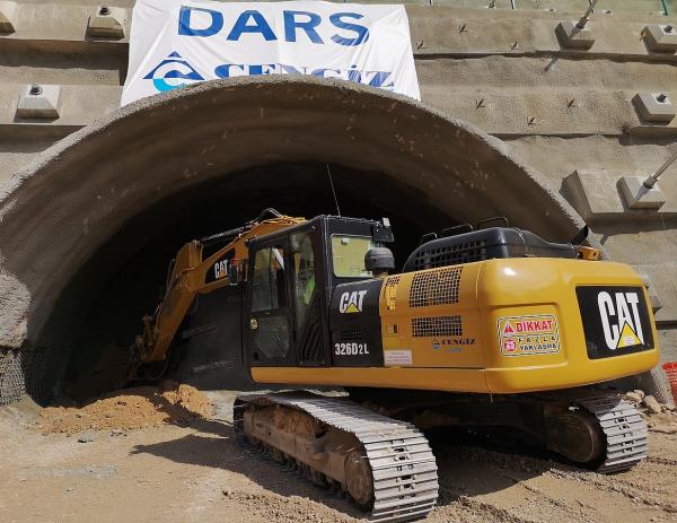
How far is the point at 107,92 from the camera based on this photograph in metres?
8.80

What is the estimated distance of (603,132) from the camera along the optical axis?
958 cm

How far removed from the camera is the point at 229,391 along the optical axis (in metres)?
10.1

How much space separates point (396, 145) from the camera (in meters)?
9.11

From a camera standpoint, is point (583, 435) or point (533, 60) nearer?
point (583, 435)

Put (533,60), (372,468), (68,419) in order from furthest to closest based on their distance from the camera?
(533,60), (68,419), (372,468)

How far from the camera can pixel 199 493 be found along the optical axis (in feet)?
14.7

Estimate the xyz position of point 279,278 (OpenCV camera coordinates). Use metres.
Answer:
(-0.63, 0.18, 5.55)

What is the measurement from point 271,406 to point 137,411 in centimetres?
344

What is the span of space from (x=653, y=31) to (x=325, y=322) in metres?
10.2

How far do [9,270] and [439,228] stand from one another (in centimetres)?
778

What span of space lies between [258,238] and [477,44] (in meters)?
6.95

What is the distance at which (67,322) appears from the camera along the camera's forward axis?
1031cm

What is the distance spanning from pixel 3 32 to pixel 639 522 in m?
11.2

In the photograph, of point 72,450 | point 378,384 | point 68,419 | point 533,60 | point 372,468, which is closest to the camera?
point 372,468

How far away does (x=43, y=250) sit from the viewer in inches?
324

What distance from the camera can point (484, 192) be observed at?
883cm

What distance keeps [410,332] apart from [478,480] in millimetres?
1591

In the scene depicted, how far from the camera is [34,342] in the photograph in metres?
8.56

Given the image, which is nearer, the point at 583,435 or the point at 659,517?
the point at 659,517

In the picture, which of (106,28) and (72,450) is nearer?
(72,450)

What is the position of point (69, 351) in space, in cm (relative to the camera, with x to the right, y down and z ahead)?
(-573, 192, 1107)

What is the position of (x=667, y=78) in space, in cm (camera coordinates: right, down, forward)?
(661, -368, 1046)
